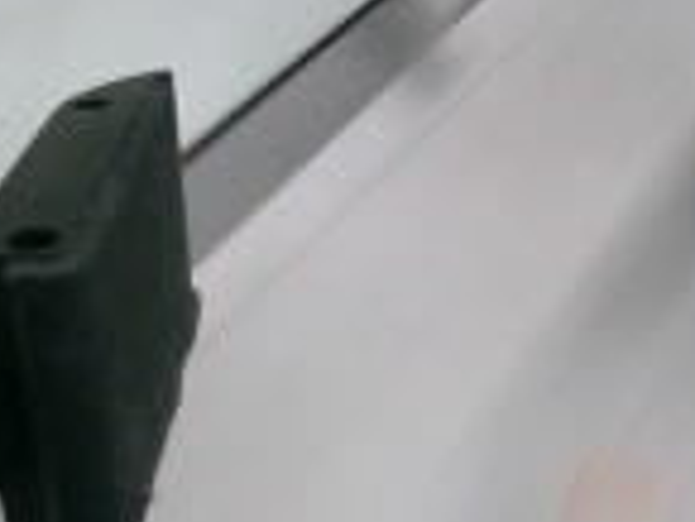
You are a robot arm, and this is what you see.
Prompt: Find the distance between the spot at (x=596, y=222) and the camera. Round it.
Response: approx. 0.29 meters

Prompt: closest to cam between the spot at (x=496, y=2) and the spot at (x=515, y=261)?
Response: the spot at (x=515, y=261)

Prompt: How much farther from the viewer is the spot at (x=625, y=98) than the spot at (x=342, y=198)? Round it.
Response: approx. 0.05 meters

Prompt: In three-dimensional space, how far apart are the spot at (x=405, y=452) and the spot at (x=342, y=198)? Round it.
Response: approx. 0.08 meters

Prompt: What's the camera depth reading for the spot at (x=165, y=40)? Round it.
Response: approx. 0.24 meters

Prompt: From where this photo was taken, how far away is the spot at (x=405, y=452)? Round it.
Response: approx. 0.24 meters

